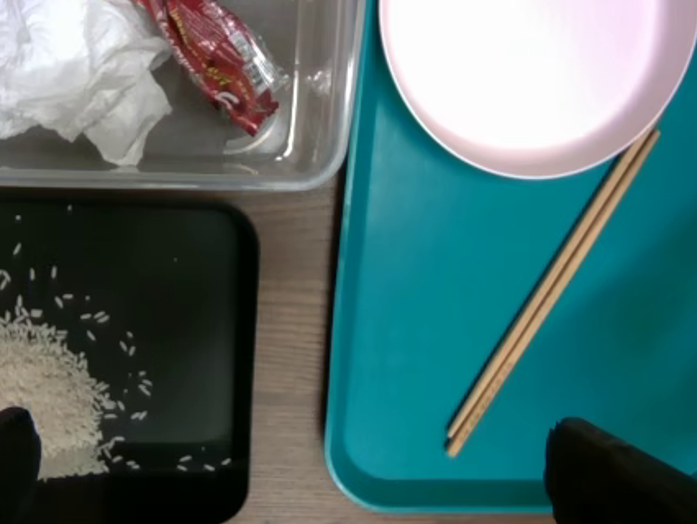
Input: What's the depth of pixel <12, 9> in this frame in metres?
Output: 0.223 m
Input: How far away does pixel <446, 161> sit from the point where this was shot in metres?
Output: 0.326 m
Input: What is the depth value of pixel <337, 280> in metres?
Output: 0.316 m
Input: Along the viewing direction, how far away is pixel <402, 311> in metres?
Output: 0.339 m
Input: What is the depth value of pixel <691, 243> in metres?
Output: 0.371 m
